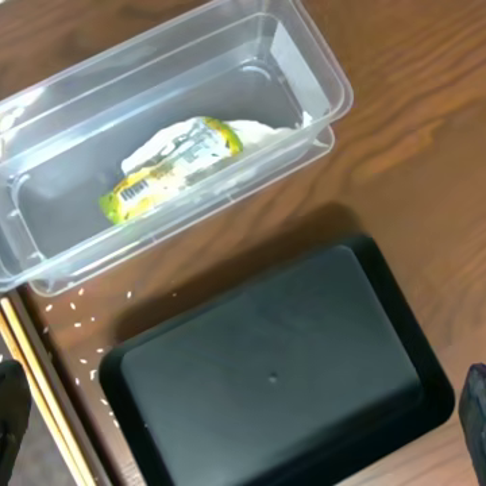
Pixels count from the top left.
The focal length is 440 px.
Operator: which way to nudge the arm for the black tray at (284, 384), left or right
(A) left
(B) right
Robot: B
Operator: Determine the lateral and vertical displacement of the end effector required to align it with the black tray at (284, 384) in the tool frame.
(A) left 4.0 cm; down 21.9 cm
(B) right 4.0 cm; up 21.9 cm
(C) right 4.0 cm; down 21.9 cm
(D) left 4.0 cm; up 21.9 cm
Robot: C
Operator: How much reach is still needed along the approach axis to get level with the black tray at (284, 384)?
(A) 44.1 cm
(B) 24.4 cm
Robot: B
